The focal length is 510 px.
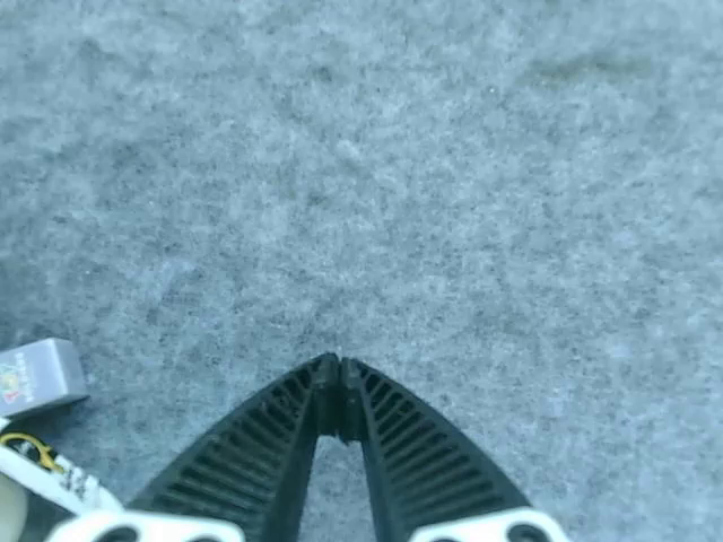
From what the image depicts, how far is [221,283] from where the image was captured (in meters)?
0.143

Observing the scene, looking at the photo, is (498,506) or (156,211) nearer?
(498,506)

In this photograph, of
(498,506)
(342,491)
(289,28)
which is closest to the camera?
(498,506)

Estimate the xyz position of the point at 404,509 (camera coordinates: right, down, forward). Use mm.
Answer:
(5, 38, 81)

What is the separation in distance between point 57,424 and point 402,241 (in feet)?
0.353

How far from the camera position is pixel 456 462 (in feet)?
0.295

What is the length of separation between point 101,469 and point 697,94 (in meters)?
0.194

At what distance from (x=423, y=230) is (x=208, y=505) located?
0.287 ft

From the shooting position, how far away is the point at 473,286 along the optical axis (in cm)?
13.9

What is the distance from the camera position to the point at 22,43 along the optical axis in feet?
0.522

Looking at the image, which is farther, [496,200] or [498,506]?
[496,200]

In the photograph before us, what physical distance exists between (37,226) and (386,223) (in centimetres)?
10.2

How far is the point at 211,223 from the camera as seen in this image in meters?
0.146

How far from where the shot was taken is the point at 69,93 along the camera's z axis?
0.508ft

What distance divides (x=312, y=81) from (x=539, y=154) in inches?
2.71

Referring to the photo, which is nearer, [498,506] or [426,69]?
[498,506]

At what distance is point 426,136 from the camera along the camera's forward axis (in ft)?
0.478

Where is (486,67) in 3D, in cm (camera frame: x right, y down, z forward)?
(3.3, -5.9, 14.8)

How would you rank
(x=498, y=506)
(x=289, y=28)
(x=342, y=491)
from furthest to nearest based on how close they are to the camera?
(x=289, y=28), (x=342, y=491), (x=498, y=506)

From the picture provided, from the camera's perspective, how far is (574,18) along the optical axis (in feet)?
0.489

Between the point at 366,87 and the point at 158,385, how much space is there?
0.338ft

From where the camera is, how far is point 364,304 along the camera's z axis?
140 mm

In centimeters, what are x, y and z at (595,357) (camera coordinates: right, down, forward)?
(5.8, 2.3, 13.4)
